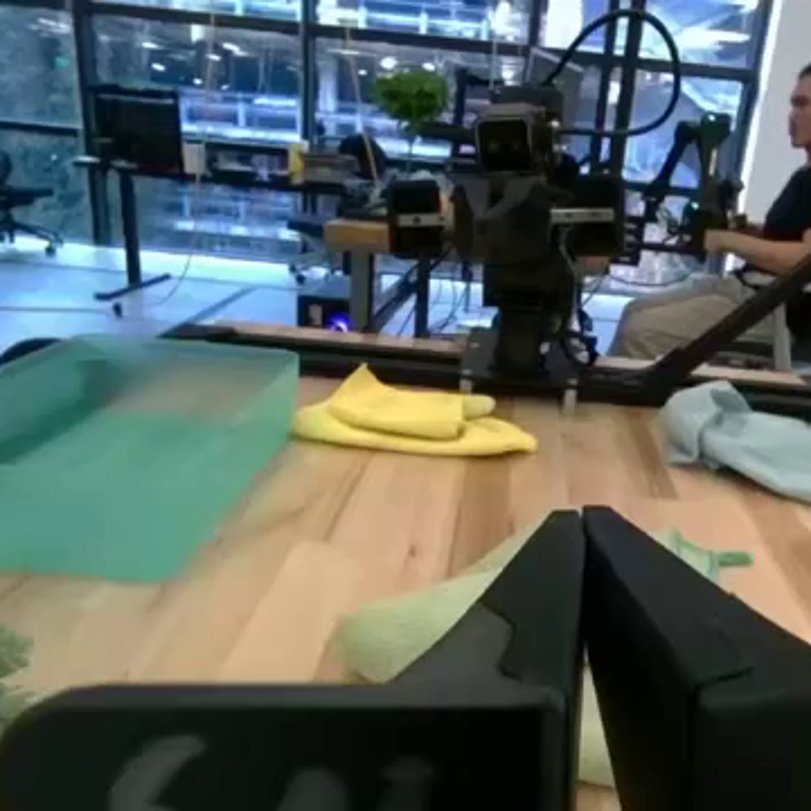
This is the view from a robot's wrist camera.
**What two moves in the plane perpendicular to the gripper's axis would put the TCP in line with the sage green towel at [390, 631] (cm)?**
left 7.0 / down 17.1

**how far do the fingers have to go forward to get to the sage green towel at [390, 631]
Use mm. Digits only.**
207

